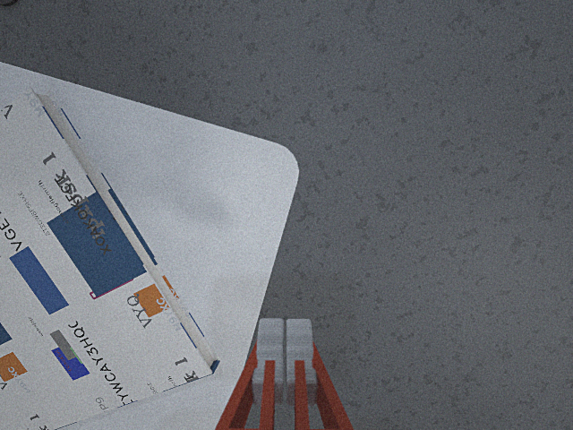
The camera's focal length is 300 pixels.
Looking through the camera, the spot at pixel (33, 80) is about 5.5 inches away.
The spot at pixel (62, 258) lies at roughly 5.9 inches from the camera.
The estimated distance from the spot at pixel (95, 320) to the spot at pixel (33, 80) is 4.8 inches.
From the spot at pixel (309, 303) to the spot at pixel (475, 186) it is 3.5 inches.
